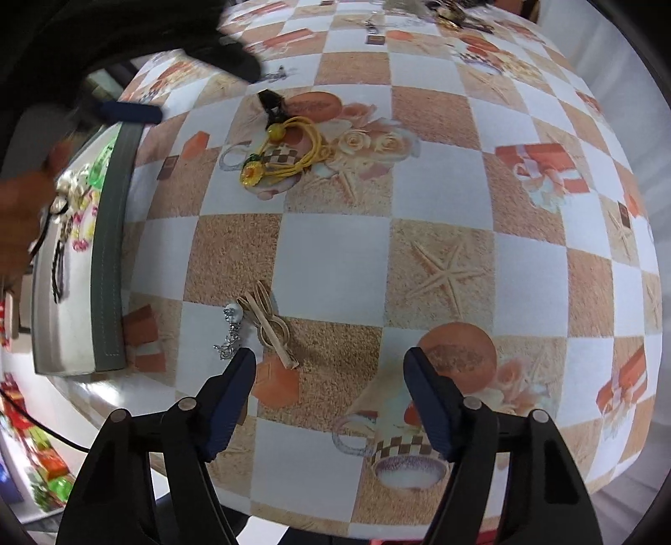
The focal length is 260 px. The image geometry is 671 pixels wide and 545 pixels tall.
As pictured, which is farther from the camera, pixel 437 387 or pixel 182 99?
pixel 182 99

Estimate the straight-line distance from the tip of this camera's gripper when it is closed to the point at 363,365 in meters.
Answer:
0.020

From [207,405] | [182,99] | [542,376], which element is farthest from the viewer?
[182,99]

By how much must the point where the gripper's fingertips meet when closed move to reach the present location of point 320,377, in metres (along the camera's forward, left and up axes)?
(0.009, 0.006, -0.015)

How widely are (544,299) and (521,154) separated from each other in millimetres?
111

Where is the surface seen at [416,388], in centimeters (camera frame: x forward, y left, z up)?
(9.8, -3.7, -4.3)

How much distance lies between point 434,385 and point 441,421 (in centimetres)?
1.7

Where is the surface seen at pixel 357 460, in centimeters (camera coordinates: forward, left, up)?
(12.5, -1.7, -10.1)

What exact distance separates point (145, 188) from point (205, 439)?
9.12 inches

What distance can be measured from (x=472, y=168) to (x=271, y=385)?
0.190 metres

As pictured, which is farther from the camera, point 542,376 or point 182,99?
point 182,99

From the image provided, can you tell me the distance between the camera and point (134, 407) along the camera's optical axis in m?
0.152

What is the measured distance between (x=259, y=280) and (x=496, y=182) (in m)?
0.170

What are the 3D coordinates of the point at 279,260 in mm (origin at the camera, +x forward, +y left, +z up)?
(152, 29, 16)

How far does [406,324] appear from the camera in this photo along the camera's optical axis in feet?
0.445

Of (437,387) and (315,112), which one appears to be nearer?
(437,387)

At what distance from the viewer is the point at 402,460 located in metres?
0.121

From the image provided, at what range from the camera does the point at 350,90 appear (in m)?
0.166

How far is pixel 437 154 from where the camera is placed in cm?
14.7

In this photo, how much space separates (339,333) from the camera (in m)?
0.140

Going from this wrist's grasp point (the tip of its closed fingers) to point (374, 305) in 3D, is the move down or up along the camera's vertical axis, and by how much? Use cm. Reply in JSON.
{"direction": "up", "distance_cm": 2.6}

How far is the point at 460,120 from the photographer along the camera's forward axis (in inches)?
5.86

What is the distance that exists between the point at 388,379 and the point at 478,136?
181mm

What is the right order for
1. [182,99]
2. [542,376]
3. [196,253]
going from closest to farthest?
1. [542,376]
2. [196,253]
3. [182,99]

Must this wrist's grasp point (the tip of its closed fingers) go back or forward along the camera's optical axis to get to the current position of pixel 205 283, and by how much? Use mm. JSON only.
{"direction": "forward", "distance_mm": 29}

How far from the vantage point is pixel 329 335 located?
0.463 feet

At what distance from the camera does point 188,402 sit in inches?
2.87
